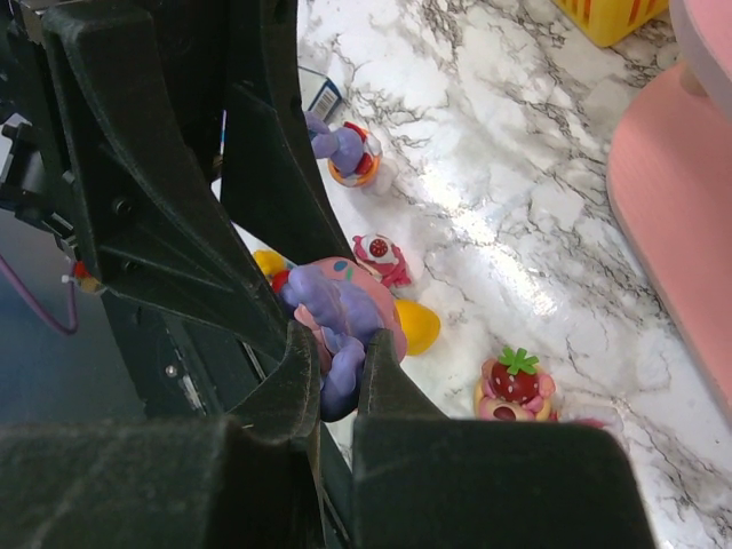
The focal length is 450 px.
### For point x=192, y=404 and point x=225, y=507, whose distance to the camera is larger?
point x=192, y=404

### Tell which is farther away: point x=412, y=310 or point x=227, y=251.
point x=412, y=310

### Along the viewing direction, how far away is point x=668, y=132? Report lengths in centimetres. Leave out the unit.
30.6

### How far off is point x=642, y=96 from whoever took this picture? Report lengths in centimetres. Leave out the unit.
31.8

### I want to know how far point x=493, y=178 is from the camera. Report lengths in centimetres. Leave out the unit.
37.4

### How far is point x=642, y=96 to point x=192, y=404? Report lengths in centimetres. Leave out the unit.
45.5

